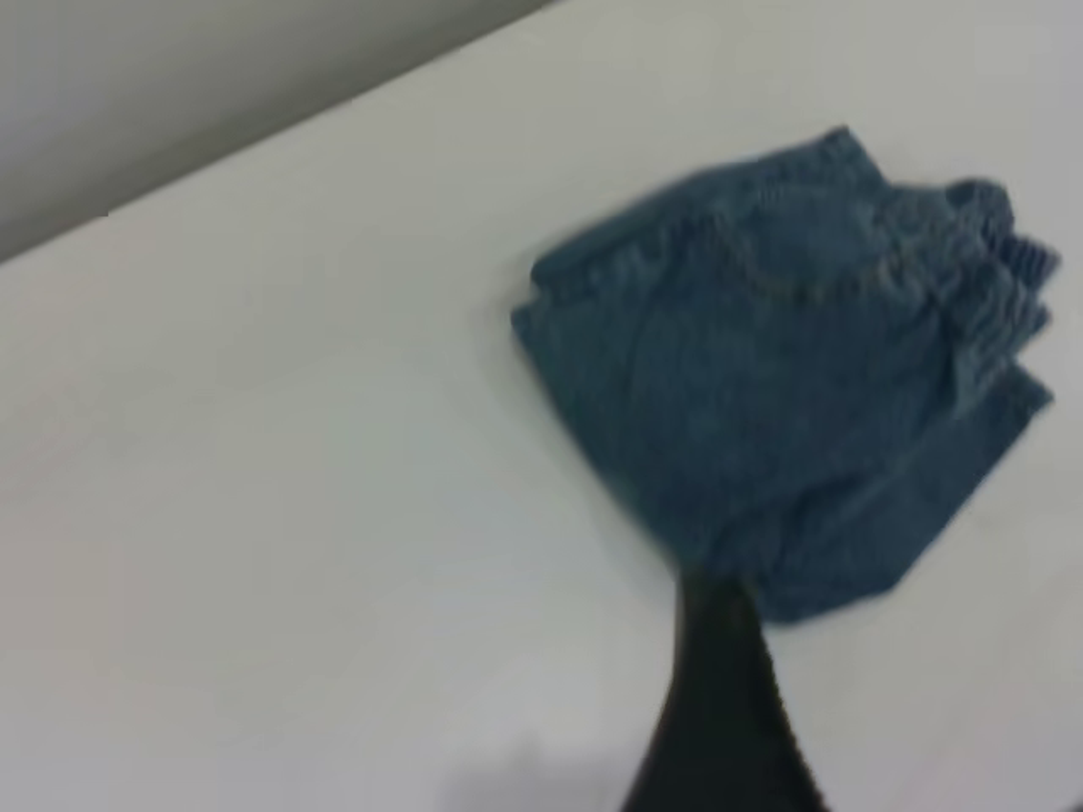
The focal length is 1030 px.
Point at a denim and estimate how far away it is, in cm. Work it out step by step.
Pixel: (784, 339)
Opposite edges: (610, 487), (1019, 237)
Apparent size = √((1019 − 610)² + (487 − 237)²) = 479 px
Physical size ≈ 28.8 cm
Distance from the camera = focal length × physical size ÷ apparent size = 1030 × 28.8 ÷ 479 = 61.9 cm
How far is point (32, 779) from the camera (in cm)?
54.0
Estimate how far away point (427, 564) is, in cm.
57.9
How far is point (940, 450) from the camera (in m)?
0.585
